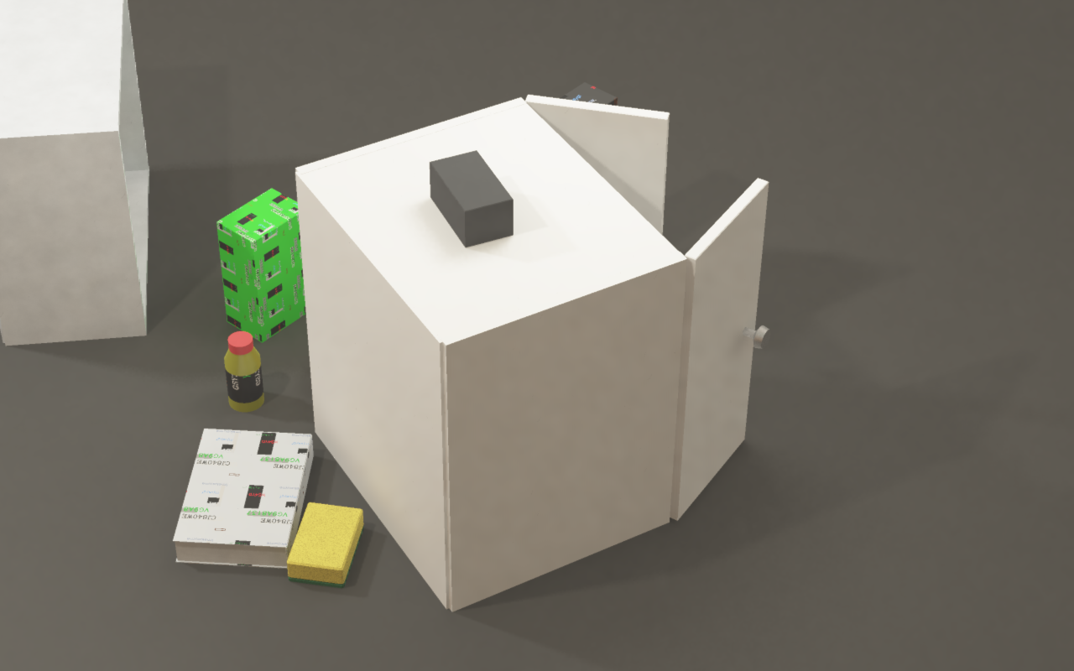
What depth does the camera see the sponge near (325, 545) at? Its depth is about 2.5 m.
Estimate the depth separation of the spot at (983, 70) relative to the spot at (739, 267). 0.9 m behind.
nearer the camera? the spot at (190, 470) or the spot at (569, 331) The spot at (569, 331), it seems.
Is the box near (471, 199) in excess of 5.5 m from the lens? No
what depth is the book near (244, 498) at 2.5 m.
